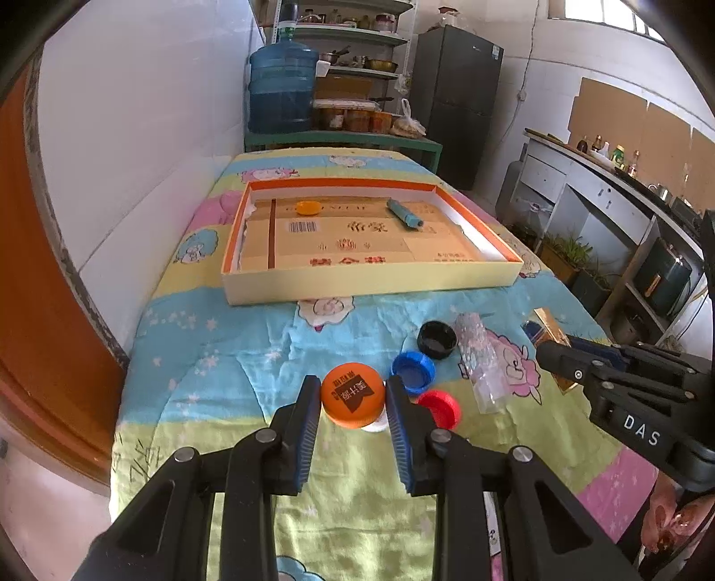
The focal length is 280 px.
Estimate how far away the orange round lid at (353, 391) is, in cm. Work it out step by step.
Real span ~ 3.0 cm
Endpoints: (353, 362), (353, 428)
Span in pixels = 428 - 362 = 66 px
Distance from the camera = focal length * real span / span in pixels = 280 * 3.0 / 66 = 12.7 cm
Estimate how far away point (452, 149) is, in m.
1.818
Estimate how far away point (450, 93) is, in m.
1.459
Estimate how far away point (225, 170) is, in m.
0.503
